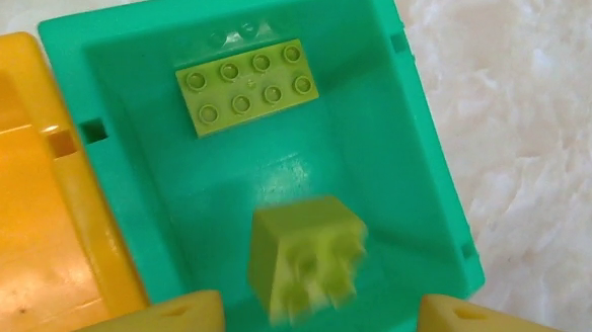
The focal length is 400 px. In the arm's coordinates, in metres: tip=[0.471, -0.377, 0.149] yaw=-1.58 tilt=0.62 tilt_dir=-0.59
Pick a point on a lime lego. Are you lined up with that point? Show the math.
Lime lego: at (306, 256)
Spot straight below the gripper: (295, 292)
Offset right in the image: about 0.003 m
Offset up in the image: about 0.010 m
Image right, in the arm's axes = (cos(yaw), sin(yaw)) = (cos(-1.58), sin(-1.58)) = (-0.009, -1.000)
Image up, in the arm's axes = (-sin(yaw), cos(yaw)) = (1.000, -0.009)
Move = offset right * image right + offset up * image up = 0.003 * (-0.009, -1.000) + 0.010 * (1.000, -0.009) = (0.010, -0.003) m
Target = tip + move = (0.471, -0.377) + (0.010, -0.003) = (0.481, -0.380) m
Distance to move = sqrt(0.010^2 + (-0.003)^2) = 0.010 m
Lined up (within 0.02 m)? 0.010 < 0.02, so yes
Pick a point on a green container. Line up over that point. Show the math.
Green container: at (416, 175)
Spot straight below the gripper: (295, 292)
Offset right in the image: about 0.063 m
Offset up in the image: about 0.036 m
Image right, in the arm's axes = (cos(yaw), sin(yaw)) = (cos(-1.58), sin(-1.58)) = (-0.009, -1.000)
Image up, in the arm's axes = (-sin(yaw), cos(yaw)) = (1.000, -0.009)
Move = offset right * image right + offset up * image up = 0.063 * (-0.009, -1.000) + 0.036 * (1.000, -0.009) = (0.035, -0.063) m
Target = tip + move = (0.471, -0.377) + (0.035, -0.063) = (0.506, -0.440) m
Distance to move = sqrt(0.035^2 + (-0.063)^2) = 0.072 m
Lined up to begin with (within 0.02 m)? 0.072 >= 0.02, so no
